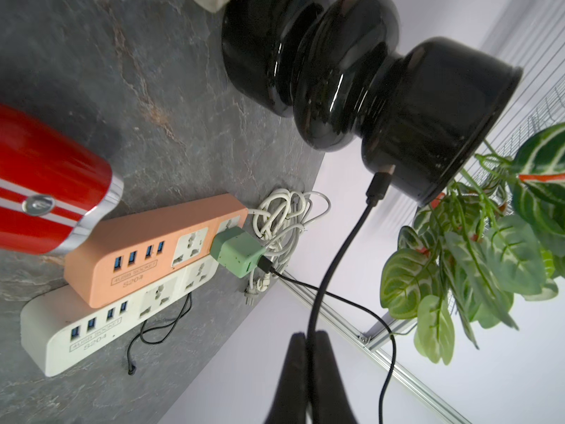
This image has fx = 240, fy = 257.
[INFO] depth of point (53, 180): 5in
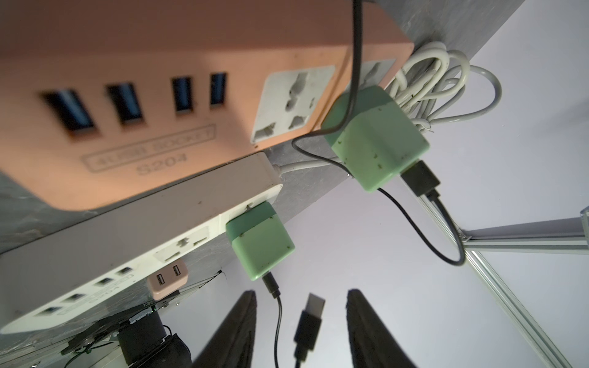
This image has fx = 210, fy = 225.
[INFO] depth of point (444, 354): 25in
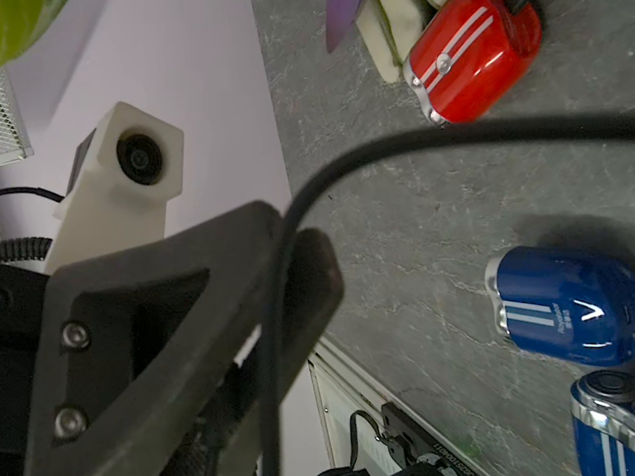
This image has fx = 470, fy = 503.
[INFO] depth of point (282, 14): 20in
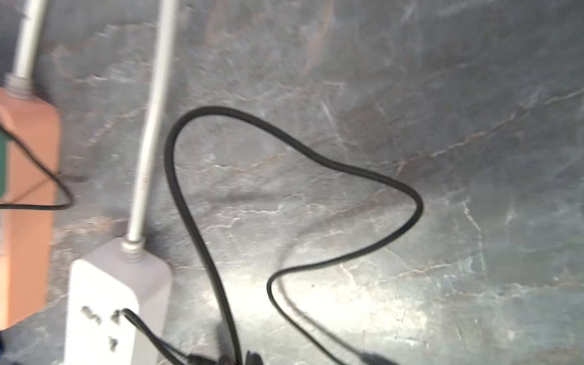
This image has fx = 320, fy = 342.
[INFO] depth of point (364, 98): 5in
